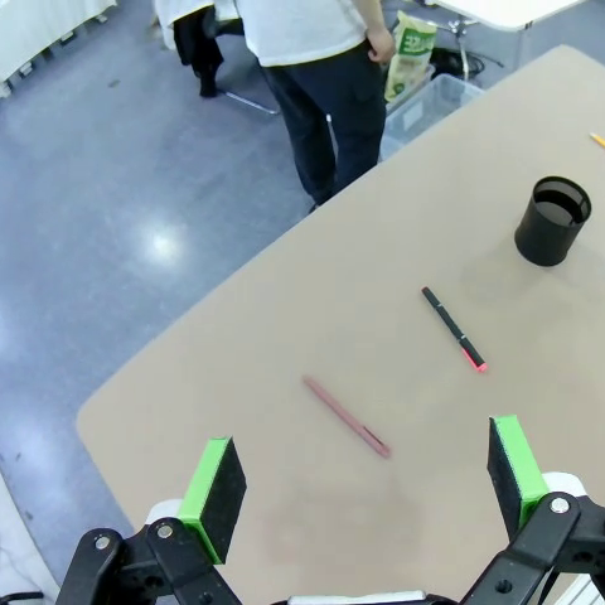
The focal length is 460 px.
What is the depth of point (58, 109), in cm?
235.6
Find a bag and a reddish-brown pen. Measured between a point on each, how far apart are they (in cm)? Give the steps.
Bag: pixel (412, 52), depth ≈ 177.6 cm
Reddish-brown pen: pixel (345, 417), depth ≈ 53.7 cm
Gap across the image ≈ 128.4 cm
Depth gap = 177.6 - 53.7 = 123.9 cm
Straight-line distance = √(gap across the image² + depth gap²) = √(128.4² + 123.9²) = 178.4 cm
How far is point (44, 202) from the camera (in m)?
1.990
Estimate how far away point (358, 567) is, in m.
0.464
